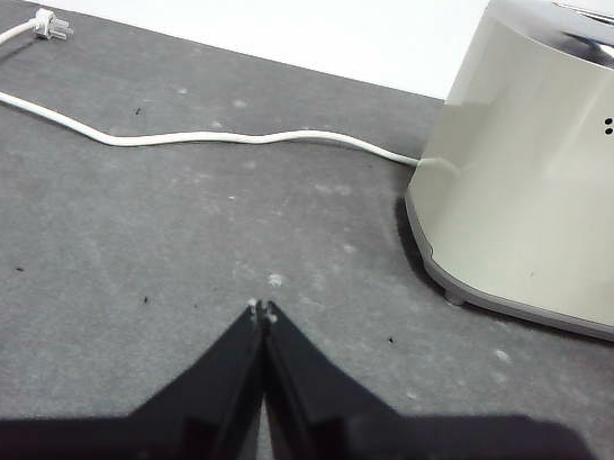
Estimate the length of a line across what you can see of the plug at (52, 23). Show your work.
Physical size ≈ 3.7 cm
Endpoints: (37, 23), (68, 23)
Apparent size = 68 − 37 = 31 px
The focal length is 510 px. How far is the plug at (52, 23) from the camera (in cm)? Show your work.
Depth = focal length × physical size / apparent size = 510 × 3.7 / 31 = 60.9 cm
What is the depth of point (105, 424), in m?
0.057
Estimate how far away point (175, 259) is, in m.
0.328
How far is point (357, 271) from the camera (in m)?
0.358
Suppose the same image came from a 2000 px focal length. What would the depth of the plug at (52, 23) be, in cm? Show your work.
Depth = focal length × physical size / apparent size = 2000 × 3.7 / 31 = 238.7 cm
